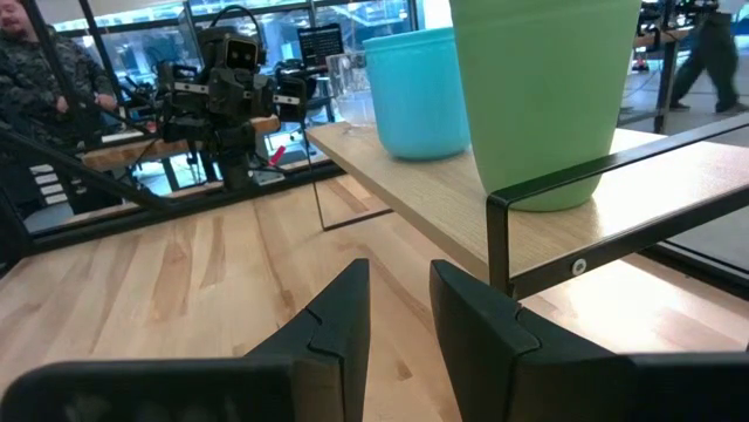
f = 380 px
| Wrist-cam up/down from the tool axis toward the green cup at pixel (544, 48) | up |
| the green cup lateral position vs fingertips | right: 2.3 inches |
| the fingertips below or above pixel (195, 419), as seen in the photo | above |
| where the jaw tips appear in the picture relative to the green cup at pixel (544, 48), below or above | below |
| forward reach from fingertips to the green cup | 2.7 inches |
